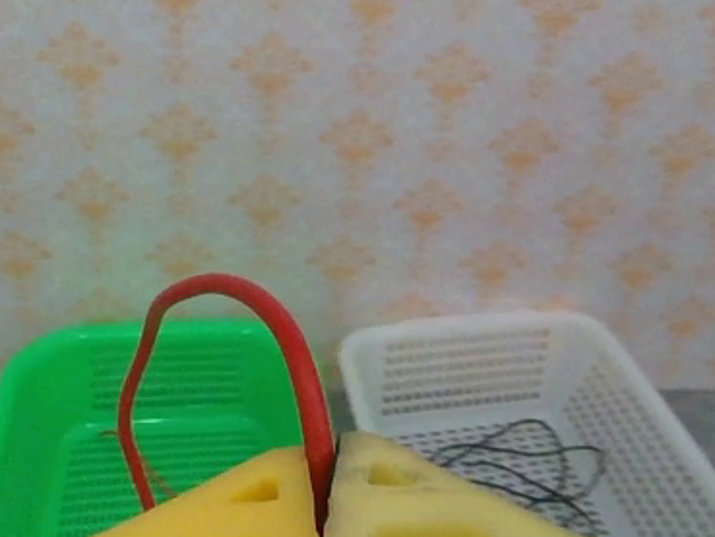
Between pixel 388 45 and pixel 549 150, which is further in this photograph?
pixel 549 150

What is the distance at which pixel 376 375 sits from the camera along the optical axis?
0.72 m

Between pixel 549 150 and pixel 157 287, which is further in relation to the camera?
pixel 157 287

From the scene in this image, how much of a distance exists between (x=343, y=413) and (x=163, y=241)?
0.818ft

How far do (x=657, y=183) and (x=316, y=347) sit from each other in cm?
34.9

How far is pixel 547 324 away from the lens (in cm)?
74.7

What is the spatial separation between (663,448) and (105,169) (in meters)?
0.51

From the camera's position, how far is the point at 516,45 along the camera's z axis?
580mm

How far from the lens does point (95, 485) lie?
2.164 feet

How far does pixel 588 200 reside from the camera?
681 mm

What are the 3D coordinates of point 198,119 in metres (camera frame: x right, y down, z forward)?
(-0.125, -0.118, 0.589)

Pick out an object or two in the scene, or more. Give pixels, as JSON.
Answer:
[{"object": "red cable", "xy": [223, 287]}]

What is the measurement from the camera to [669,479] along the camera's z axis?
2.119 ft

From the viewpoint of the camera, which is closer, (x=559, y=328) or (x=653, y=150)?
(x=653, y=150)

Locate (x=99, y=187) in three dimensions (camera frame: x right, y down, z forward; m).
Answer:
(-0.213, -0.067, 0.617)

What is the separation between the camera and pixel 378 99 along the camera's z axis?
23.51 inches

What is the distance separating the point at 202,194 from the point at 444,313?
0.860 feet

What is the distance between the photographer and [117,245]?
0.66 m
